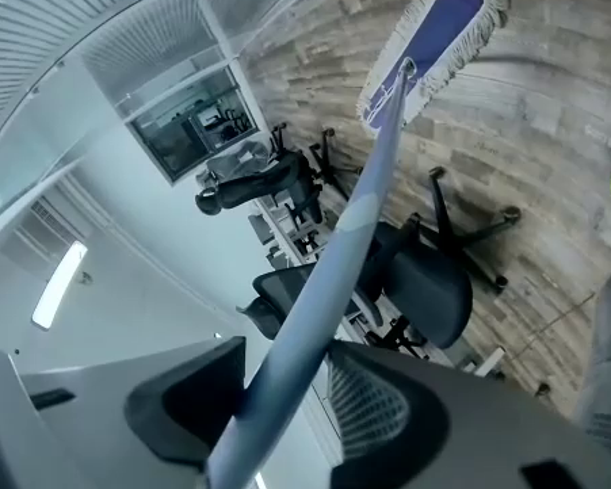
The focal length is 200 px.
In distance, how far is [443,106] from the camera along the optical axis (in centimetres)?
71.4

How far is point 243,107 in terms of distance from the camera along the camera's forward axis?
10.392ft

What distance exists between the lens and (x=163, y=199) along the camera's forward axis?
9.820ft

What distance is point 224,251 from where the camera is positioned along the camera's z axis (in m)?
4.116

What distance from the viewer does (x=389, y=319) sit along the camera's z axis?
2967 millimetres

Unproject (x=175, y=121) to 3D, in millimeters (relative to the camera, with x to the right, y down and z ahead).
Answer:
(-2142, -2098, 2723)

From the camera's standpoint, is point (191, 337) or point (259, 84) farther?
point (191, 337)

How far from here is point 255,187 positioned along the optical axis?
1492mm

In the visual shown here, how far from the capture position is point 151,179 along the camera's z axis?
2731 mm

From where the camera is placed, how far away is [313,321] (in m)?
0.100

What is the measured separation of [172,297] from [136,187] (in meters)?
2.465

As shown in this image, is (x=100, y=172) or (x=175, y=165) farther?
(x=175, y=165)

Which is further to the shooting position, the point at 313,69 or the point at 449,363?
the point at 449,363

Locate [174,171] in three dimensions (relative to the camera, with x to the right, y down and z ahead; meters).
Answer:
(-2.344, -1.335, 3.126)

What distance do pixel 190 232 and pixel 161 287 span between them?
1.468 meters

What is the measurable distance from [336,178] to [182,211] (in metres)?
2.838

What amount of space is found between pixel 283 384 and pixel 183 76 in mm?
3792
